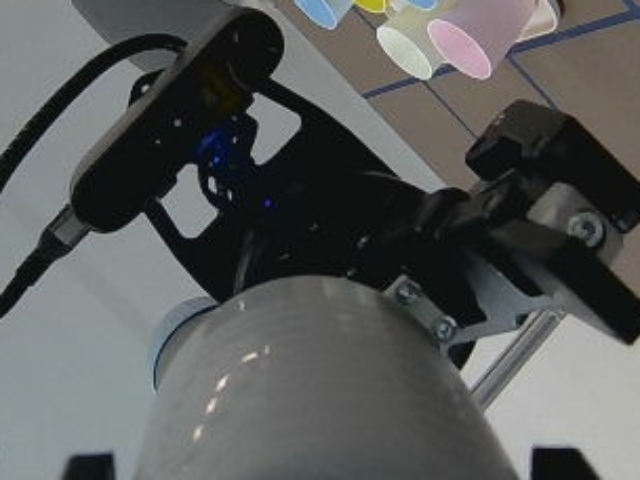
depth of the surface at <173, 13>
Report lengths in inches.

About 88.4 in from the camera.

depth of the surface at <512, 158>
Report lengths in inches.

About 10.3 in from the camera.

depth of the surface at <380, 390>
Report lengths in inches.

About 5.8 in from the camera.

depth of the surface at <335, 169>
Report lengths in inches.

About 12.7 in from the camera.

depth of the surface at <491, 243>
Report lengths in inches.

About 9.3 in from the camera.

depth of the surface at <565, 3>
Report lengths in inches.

About 35.5 in from the camera.

